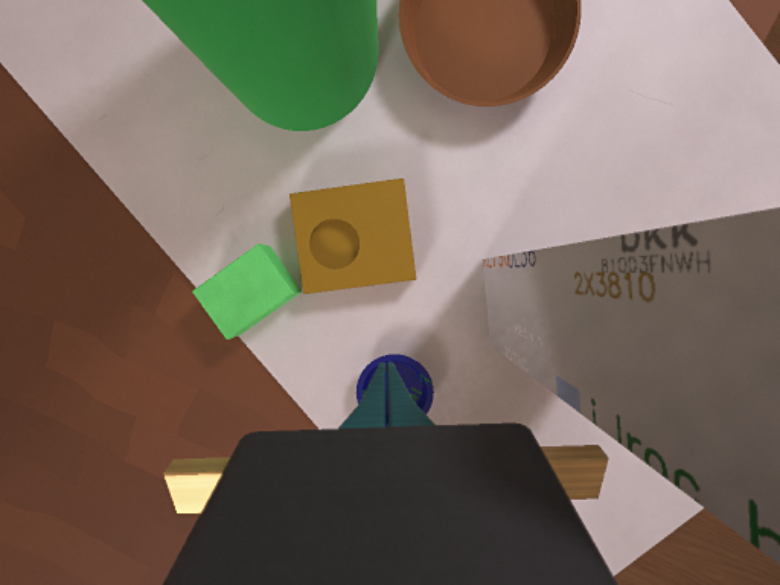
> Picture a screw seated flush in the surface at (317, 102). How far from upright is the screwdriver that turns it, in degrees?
88
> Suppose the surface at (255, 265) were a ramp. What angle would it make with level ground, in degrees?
0
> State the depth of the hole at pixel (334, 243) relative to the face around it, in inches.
0.2
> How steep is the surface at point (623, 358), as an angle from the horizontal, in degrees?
90
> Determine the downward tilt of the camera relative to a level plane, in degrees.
87
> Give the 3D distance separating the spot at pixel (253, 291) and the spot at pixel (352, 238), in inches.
2.7
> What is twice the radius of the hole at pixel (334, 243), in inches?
1.2
